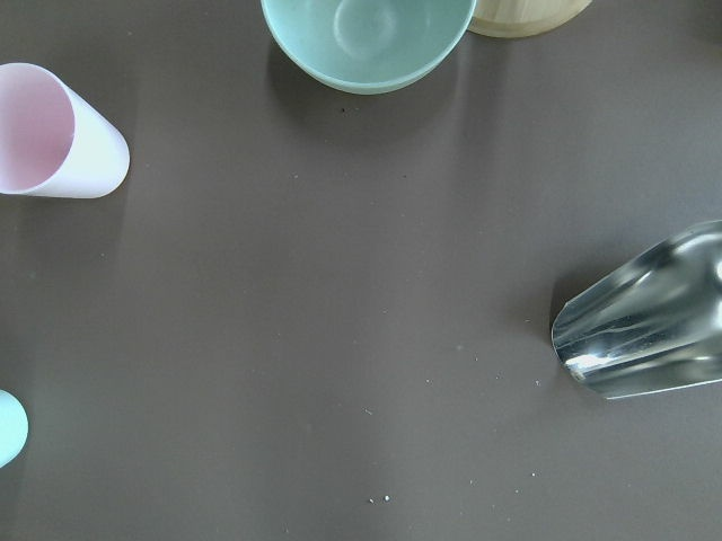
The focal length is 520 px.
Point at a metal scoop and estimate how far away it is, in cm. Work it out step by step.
Location: (649, 315)
Opposite edges: (633, 259), (655, 392)
Size in pixels = sqrt((655 - 633)**2 + (392 - 259)**2) = 135 px
Physical size ~ 9.0 cm
Distance from the camera = focal length * physical size / size in pixels = 520 * 9.0 / 135 = 34.7 cm
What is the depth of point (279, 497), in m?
0.369
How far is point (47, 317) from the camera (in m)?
0.383
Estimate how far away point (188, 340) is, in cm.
37.6
